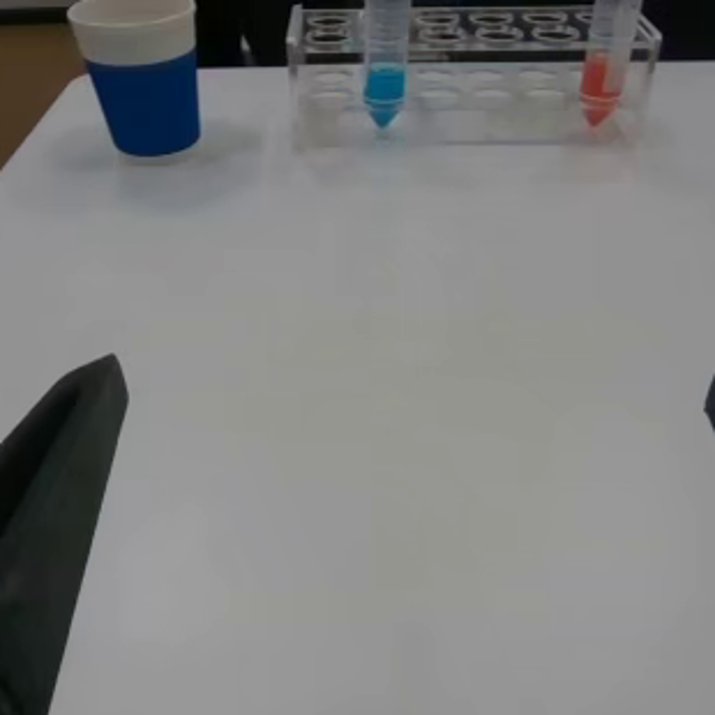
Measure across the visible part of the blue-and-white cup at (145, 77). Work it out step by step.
Actual span ≈ 6.2 cm
Edge pixels: (93, 80), (195, 76)
Apparent span = √((195 - 93)² + (80 - 76)²) = 102 px
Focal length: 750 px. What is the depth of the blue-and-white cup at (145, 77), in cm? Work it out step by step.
Distance from the camera = focal length × actual span / apparent span = 750 × 6.2 / 102 = 45.6 cm
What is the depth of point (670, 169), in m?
0.49
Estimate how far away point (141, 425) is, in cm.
32.2
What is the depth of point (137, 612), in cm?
25.8
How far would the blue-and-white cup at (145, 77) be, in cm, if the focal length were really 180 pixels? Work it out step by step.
Distance from the camera = focal length × actual span / apparent span = 180 × 6.2 / 102 = 10.9 cm
